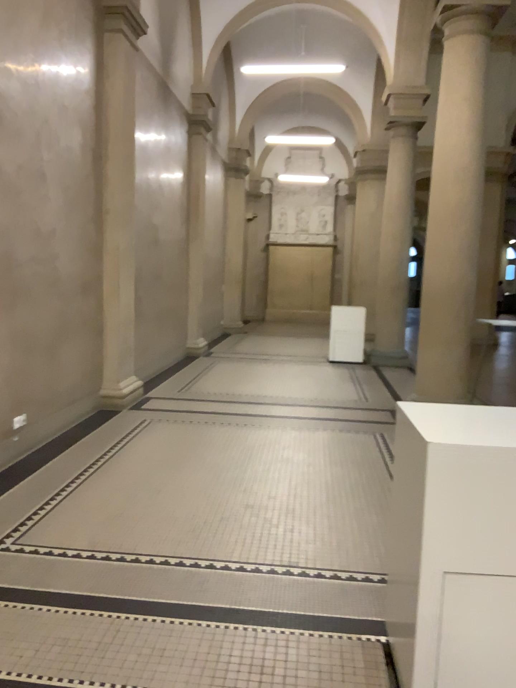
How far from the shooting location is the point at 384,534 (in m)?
3.06

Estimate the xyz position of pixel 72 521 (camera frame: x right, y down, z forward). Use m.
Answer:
(-1.11, 1.06, 3.41)

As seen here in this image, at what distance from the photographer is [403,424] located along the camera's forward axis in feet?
7.00

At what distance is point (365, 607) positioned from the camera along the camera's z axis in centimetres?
259

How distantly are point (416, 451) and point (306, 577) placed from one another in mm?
1240

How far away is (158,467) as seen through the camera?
437cm

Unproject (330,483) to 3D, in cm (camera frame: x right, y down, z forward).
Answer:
(52, 102, 415)

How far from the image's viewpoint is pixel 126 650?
226cm

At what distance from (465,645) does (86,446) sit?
3606 millimetres

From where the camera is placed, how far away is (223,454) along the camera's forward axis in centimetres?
475

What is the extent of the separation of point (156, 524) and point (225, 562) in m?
0.61

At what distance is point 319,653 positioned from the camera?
2.29 metres

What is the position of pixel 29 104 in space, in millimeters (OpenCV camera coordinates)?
(-1749, -1807, 4379)

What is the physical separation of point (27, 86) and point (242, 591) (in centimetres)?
390

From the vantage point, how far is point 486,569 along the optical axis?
1.84m

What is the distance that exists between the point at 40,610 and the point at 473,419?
6.54 ft

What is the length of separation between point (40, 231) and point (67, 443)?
1.76m

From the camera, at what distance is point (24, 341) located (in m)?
4.55
